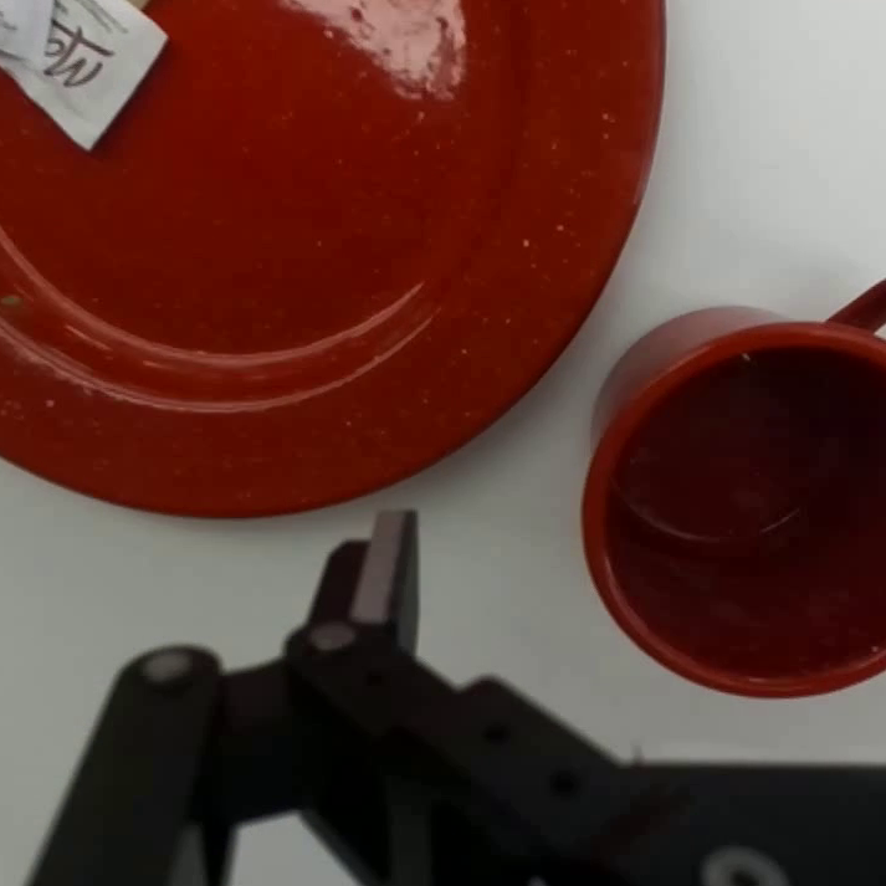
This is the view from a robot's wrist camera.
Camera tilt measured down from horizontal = 72°
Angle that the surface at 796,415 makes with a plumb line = 87°
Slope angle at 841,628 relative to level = 86°
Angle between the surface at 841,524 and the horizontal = 90°
